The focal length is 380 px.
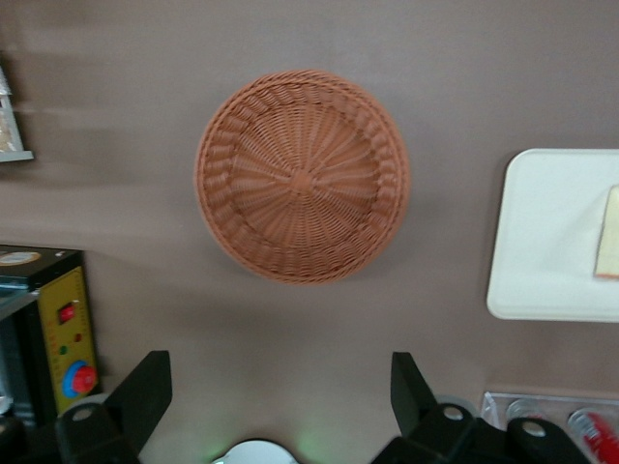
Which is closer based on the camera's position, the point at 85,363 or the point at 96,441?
the point at 96,441

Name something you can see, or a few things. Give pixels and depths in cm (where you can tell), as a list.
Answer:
- sandwich (609, 247)
- basket (303, 176): 54.6 cm
- tray (545, 242): 56.6 cm

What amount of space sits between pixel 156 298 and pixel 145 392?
0.55 metres

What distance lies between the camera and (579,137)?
1.711 ft

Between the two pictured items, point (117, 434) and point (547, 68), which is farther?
point (547, 68)

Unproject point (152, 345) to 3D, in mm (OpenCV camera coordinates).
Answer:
(-283, 192, 662)

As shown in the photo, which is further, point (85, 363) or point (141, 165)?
point (85, 363)

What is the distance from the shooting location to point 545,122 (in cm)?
51.8

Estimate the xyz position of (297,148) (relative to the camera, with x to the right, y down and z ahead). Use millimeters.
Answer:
(-21, -127, 536)

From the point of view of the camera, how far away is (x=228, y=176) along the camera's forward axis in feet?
1.81

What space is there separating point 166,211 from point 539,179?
0.56m

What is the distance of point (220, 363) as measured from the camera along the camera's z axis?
2.180 feet

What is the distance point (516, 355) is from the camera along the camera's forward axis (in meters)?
0.63

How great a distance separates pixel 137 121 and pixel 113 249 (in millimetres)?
213

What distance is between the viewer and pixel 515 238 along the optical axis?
0.57 m

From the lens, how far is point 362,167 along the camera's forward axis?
53.8 cm

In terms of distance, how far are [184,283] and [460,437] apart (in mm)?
586

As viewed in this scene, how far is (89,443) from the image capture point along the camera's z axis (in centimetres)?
9.2
